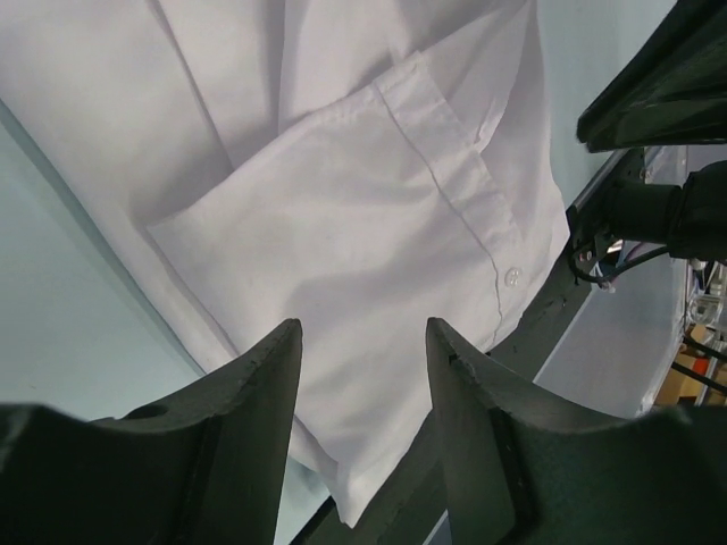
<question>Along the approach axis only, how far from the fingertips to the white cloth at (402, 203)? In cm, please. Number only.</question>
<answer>8.7</answer>
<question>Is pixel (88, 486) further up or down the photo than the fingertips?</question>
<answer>down</answer>
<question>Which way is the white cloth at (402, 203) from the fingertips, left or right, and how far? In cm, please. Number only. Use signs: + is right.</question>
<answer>2.0</answer>
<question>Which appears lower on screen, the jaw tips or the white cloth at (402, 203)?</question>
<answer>the jaw tips</answer>
